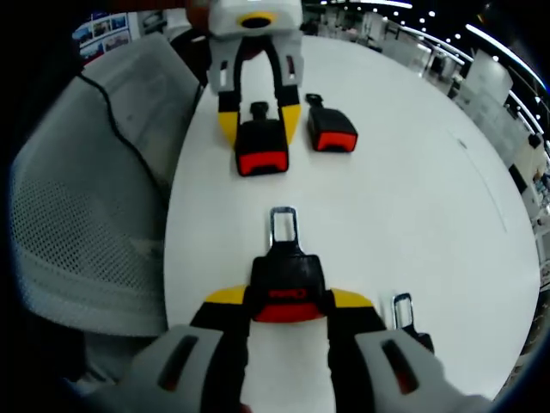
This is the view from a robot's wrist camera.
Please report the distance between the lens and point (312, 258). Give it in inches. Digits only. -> 4.9
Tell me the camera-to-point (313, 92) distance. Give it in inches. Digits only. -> 11.5
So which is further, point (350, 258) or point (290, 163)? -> point (290, 163)
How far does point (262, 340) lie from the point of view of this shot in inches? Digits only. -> 4.3
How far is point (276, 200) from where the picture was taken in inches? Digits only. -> 6.7
